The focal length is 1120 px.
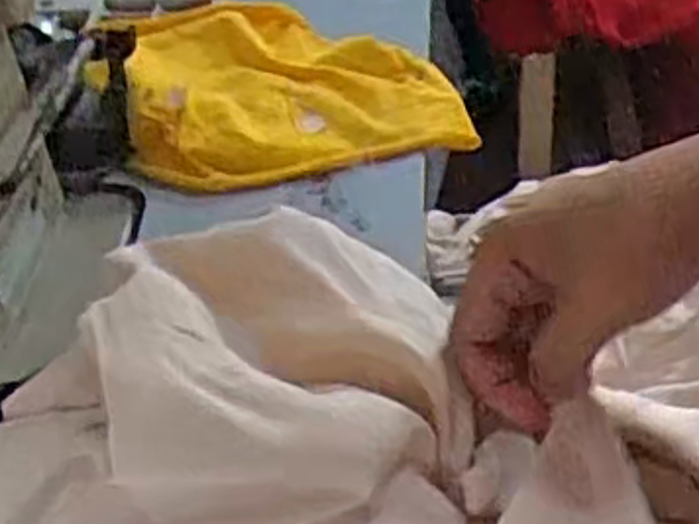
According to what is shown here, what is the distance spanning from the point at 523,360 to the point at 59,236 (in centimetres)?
22.1

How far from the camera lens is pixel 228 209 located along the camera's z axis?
20.16 inches

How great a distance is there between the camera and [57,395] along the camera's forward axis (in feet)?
1.154

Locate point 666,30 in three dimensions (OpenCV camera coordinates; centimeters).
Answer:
(33.2, -24.3, 117.7)

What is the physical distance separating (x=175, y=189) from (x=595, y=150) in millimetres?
893

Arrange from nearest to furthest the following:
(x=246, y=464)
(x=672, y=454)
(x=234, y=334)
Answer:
(x=246, y=464) → (x=234, y=334) → (x=672, y=454)

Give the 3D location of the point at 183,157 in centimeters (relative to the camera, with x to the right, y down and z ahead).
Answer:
(-7.8, -4.9, 52.1)

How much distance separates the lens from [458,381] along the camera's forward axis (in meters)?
0.382

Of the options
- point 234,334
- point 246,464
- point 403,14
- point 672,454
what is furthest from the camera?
point 403,14

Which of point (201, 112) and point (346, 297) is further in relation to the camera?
point (201, 112)

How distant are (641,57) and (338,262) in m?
0.889

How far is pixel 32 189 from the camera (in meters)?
0.478

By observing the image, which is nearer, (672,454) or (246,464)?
(246,464)

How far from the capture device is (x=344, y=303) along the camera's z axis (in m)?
0.380

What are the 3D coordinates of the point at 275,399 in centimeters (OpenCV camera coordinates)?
(-2.3, 4.2, 34.2)

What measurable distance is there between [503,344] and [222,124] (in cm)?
20.9

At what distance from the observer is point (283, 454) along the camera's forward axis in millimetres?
335

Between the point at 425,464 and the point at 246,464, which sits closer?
the point at 246,464

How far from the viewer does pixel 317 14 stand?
2.542 ft

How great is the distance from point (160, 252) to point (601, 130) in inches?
39.81

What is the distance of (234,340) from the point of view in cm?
36.2

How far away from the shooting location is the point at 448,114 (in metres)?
0.543

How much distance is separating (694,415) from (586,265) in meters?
0.211
